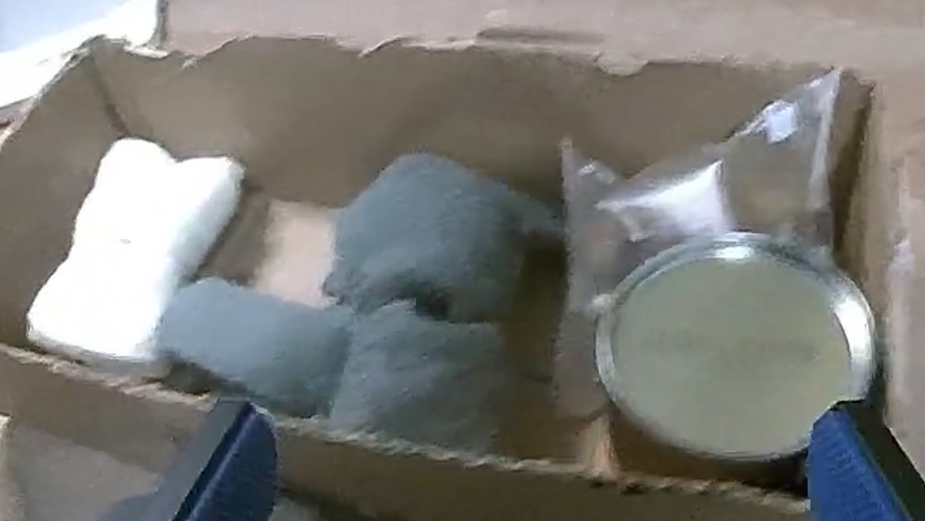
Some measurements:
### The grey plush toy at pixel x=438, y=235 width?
about 52 millimetres

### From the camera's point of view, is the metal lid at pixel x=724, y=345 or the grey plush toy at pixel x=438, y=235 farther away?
the grey plush toy

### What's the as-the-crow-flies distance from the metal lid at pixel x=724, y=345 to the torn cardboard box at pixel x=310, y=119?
about 156 millimetres

